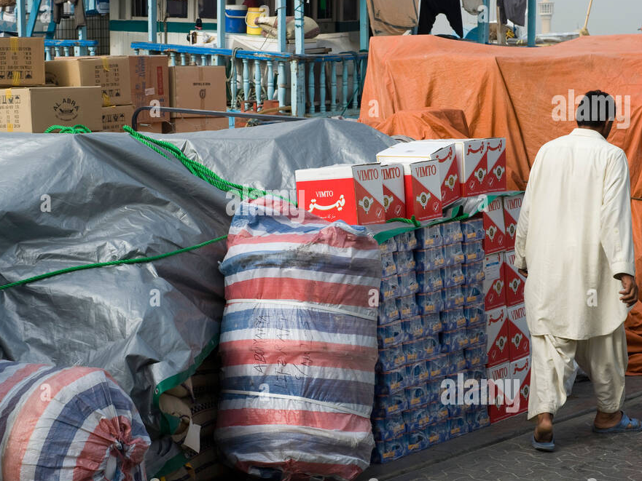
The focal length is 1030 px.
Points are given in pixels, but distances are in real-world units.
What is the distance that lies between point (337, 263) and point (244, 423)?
0.93 metres

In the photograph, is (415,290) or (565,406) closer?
(415,290)

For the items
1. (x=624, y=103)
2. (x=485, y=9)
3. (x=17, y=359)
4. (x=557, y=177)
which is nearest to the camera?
(x=17, y=359)

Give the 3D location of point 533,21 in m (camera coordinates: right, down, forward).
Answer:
(4.17, -4.32, 20.44)

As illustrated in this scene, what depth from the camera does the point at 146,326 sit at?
16.2 feet

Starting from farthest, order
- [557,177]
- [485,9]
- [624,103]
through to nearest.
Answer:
[485,9], [624,103], [557,177]

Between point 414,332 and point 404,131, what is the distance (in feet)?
8.64

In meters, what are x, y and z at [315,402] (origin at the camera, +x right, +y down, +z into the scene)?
(-0.03, 0.80, 5.03)

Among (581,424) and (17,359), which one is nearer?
(17,359)

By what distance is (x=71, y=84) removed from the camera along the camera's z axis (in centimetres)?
929

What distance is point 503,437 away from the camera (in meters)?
6.20

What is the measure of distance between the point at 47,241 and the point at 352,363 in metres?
1.74

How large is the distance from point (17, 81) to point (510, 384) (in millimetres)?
5014

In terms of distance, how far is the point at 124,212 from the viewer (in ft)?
18.4

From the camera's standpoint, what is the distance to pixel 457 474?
5499 millimetres

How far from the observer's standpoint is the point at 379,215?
225 inches

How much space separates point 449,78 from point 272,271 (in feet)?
14.0

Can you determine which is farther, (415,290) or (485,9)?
(485,9)

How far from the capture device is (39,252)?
5334mm

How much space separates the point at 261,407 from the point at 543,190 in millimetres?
2192

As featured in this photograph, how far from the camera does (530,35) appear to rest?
2035cm

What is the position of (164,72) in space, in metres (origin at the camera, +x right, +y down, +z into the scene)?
(-1.61, -1.73, 10.46)

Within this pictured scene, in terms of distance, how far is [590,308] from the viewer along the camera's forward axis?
598 centimetres
